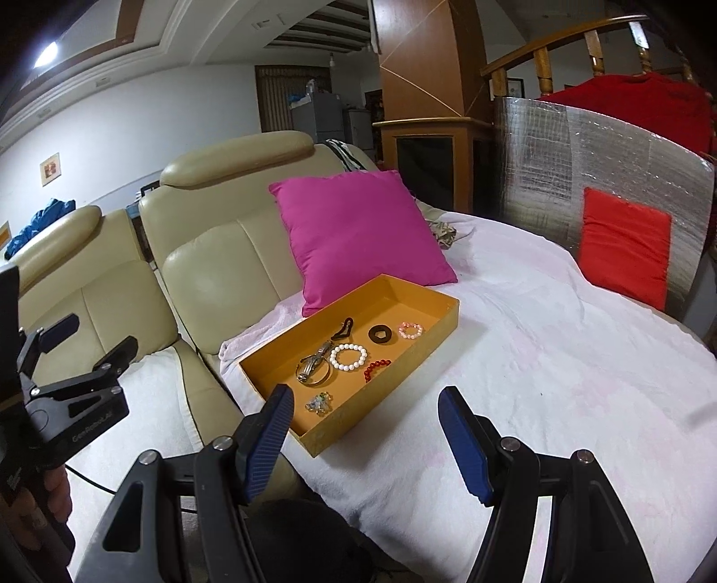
- What's the extra depth of the spot at pixel [359, 99] beyond the spot at pixel [520, 378] in m? Leave out the unit.
= 4.131
- Quick one: depth of the spot at pixel [248, 103] in m? Leave out the unit.
= 3.220
- whats closer to the camera the spot at pixel [366, 427] or the spot at pixel [506, 345]
= spot at pixel [366, 427]
- Estimate the distance from the camera to the spot at pixel [265, 131]. I need it in m. Leave out the unit.
= 3.694
- What distance is the spot at pixel [455, 466] from the camera at in m? Leave out the unit.
= 0.299
